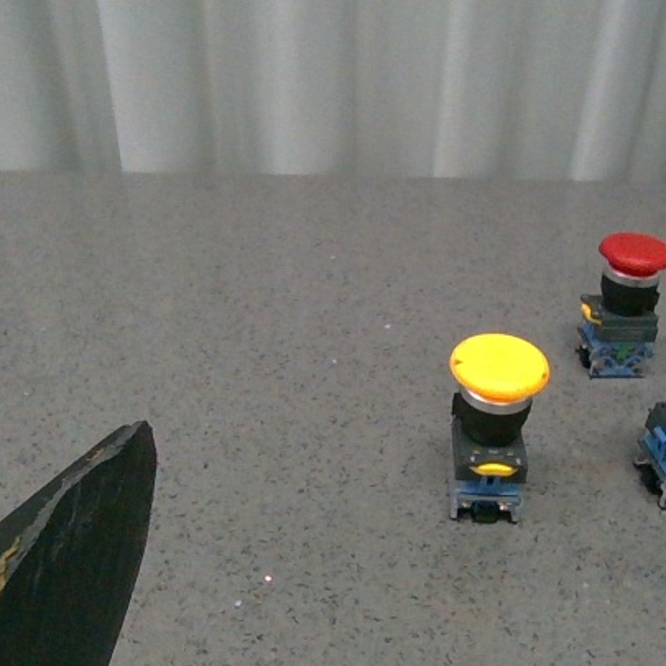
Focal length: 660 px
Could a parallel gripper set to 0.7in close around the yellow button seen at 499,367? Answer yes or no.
no
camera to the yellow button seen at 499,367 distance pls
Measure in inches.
around 10.1in
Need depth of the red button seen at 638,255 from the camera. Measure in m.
around 0.340m
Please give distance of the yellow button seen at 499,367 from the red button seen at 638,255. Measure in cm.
around 13.4cm
